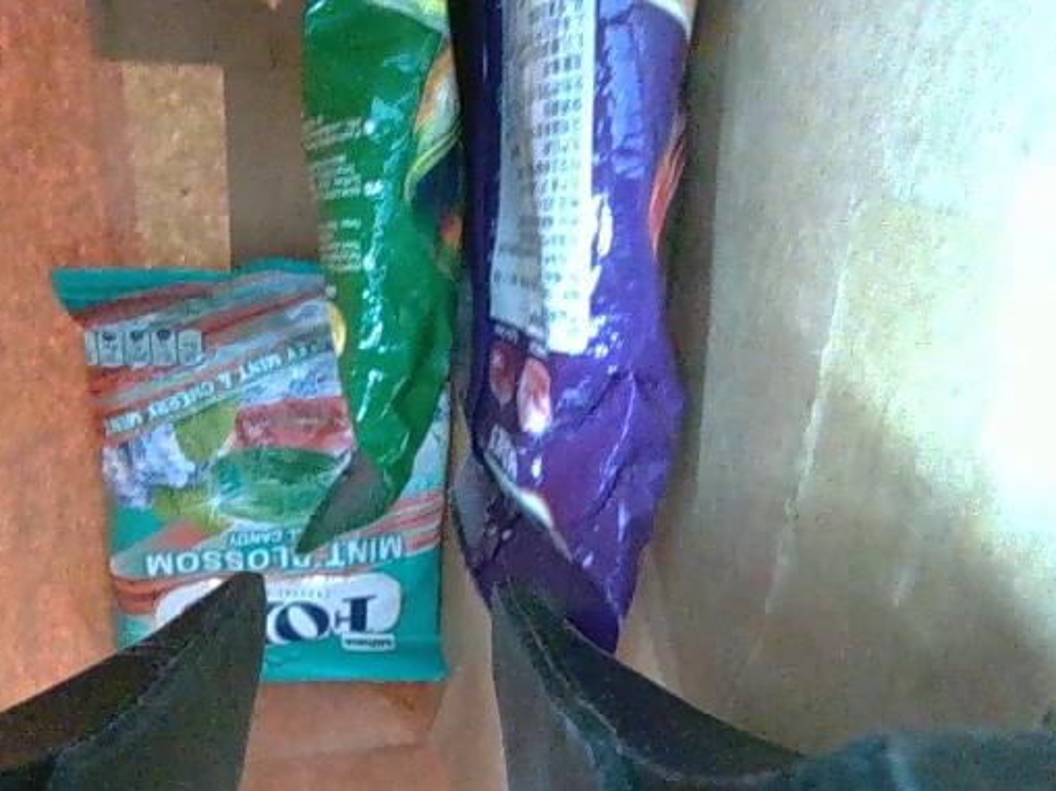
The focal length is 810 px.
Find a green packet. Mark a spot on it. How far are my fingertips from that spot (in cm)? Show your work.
Where the fingertips would meet: pixel (376, 600), depth ≈ 14.9 cm
Green packet: pixel (378, 82), depth ≈ 14.3 cm
Forward = object depth - fingertip depth = 14.3 - 14.9 = -0.6 cm
Right of the fingertips ≈ 0.1 cm
Down from the fingertips ≈ -9.3 cm
Total distance = √(forward² + right² + down²) = √((-0.6)² + 0.1² + (-9.3)²) = 9.3 cm
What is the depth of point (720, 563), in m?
0.124
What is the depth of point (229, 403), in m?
0.280
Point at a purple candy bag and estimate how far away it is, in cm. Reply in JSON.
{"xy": [571, 82], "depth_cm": 11.5}
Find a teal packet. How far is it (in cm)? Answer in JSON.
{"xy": [212, 368], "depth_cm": 27.5}
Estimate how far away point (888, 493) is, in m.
0.088
